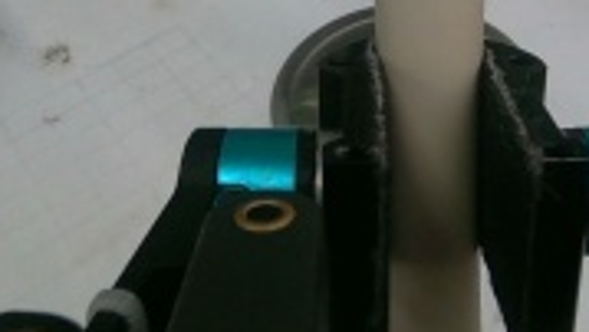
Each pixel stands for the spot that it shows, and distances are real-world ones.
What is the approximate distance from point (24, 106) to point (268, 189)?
0.39m

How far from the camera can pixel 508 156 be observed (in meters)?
0.08

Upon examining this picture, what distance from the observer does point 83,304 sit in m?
0.35

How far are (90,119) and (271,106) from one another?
0.344ft

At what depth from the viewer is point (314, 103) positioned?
399 mm

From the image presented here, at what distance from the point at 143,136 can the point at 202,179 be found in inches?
13.18

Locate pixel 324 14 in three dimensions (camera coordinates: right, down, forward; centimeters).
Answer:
(1.9, -9.6, 44.4)

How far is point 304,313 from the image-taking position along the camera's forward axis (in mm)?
56

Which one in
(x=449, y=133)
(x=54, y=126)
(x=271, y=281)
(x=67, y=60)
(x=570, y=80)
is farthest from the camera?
(x=67, y=60)

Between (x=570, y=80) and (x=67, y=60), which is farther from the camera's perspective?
(x=67, y=60)

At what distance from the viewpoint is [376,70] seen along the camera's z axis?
0.292 ft

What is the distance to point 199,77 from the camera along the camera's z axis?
0.43m

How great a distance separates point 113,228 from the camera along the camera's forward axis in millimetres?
374

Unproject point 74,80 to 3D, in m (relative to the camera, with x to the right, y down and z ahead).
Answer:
(-0.132, -0.053, 0.441)

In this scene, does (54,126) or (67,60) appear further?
(67,60)

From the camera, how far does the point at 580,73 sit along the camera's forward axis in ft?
1.27

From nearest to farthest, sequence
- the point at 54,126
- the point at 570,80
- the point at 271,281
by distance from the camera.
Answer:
the point at 271,281 → the point at 570,80 → the point at 54,126

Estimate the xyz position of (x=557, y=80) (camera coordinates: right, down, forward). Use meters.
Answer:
(0.147, -0.047, 0.387)

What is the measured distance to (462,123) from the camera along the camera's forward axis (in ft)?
0.29

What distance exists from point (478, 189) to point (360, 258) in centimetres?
2.6

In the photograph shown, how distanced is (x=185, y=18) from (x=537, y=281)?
0.41 metres

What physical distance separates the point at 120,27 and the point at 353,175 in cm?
41.7
